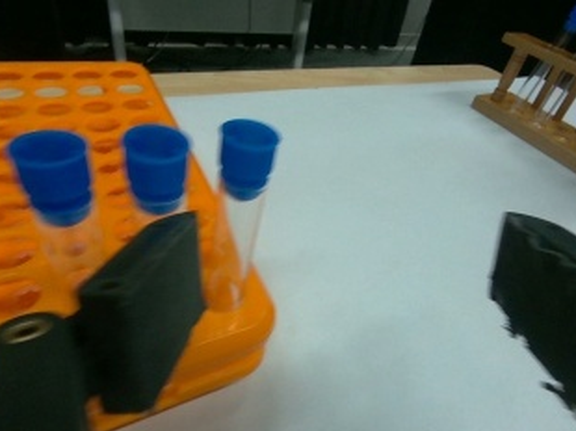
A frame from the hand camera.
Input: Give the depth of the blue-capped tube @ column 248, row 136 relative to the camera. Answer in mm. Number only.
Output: 110
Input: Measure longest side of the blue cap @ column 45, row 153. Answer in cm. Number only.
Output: 2.3
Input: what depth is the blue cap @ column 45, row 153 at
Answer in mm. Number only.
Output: 94
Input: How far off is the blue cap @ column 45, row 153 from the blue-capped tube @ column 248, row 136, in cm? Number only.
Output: 4.8
